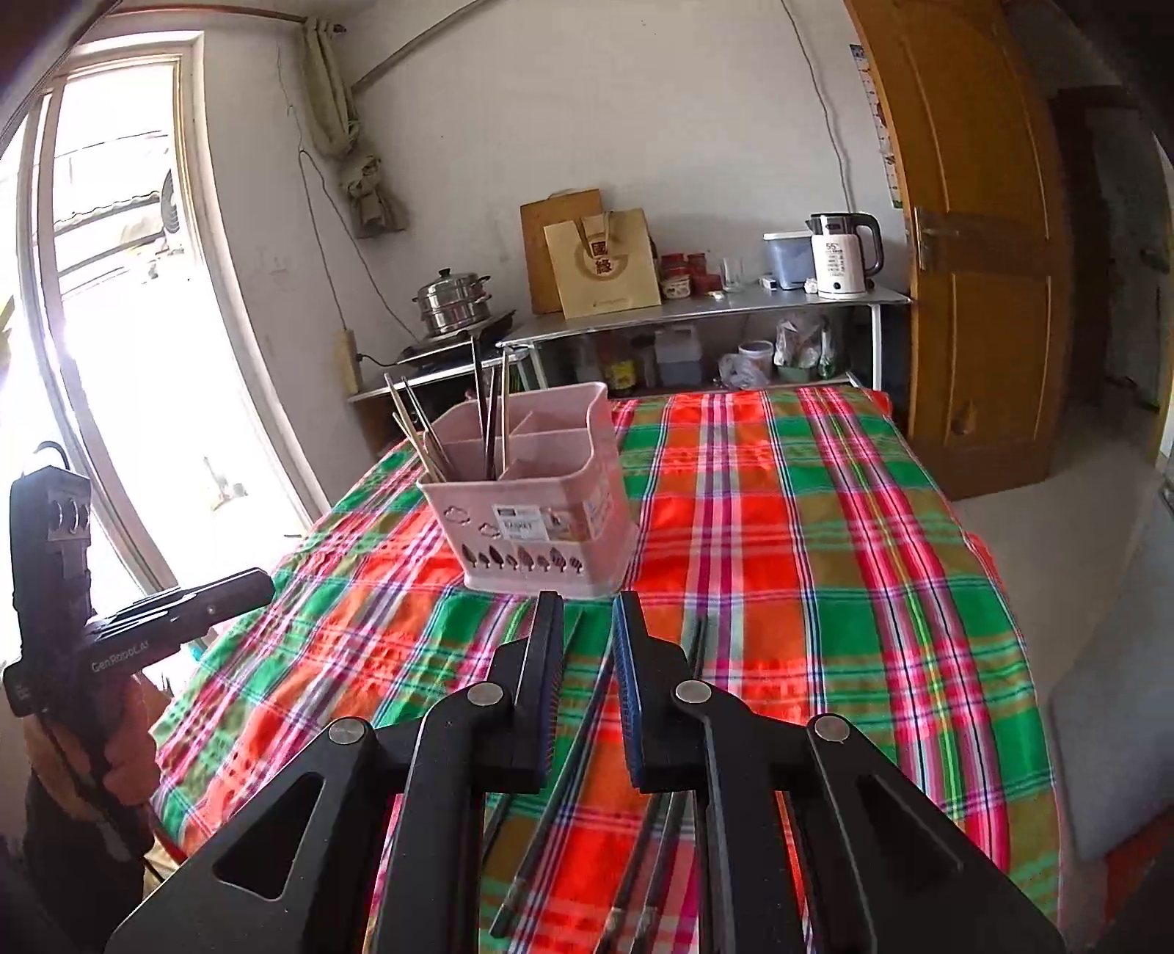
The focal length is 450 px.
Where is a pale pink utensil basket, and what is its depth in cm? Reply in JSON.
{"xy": [552, 525], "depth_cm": 31.9}
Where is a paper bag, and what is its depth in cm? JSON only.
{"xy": [601, 256], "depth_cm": 124.1}
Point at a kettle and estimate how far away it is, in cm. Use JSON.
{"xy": [841, 273], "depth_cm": 93.3}
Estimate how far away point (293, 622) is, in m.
0.39
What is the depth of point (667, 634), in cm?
29.4
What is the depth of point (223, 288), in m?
0.99
